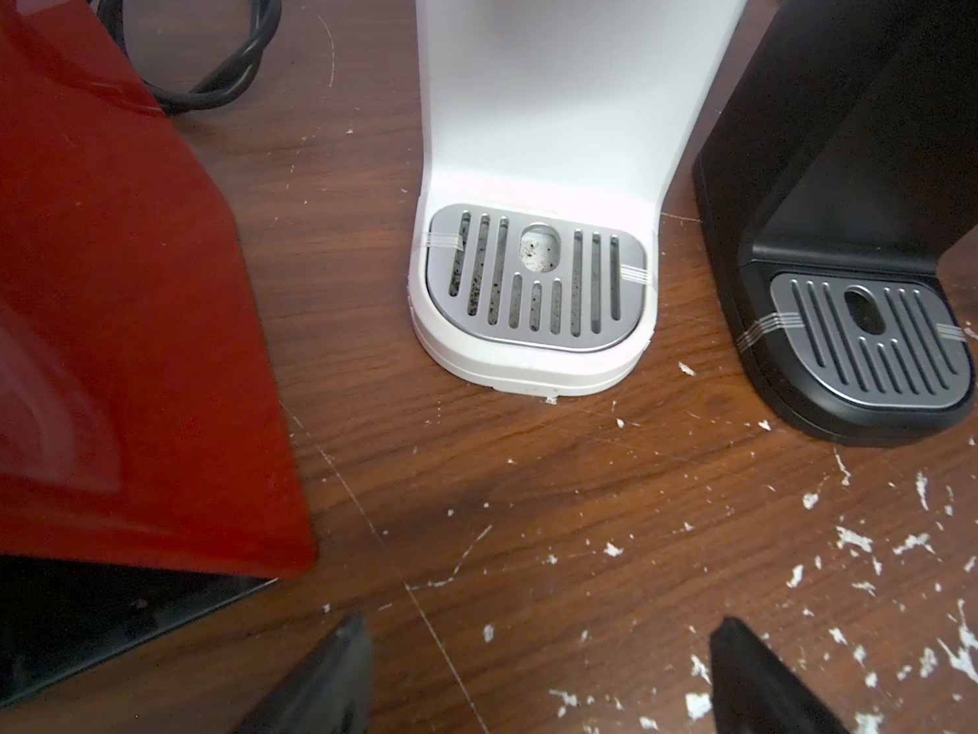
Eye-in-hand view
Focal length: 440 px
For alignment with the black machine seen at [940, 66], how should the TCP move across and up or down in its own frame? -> right by 148 mm, then up by 105 mm
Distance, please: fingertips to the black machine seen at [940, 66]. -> 222 mm
